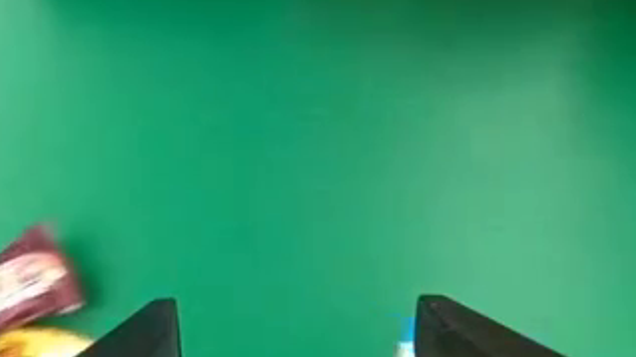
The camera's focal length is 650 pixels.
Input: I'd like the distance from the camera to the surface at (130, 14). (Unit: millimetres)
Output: About 326 millimetres.
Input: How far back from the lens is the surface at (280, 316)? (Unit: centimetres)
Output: About 27.5 centimetres.
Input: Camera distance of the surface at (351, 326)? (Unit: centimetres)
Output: About 27.3 centimetres.
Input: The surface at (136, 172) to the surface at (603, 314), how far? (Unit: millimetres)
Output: About 208 millimetres.
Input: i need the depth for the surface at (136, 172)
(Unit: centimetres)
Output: About 29.9 centimetres.
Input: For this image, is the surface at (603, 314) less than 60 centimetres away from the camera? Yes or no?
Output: Yes.
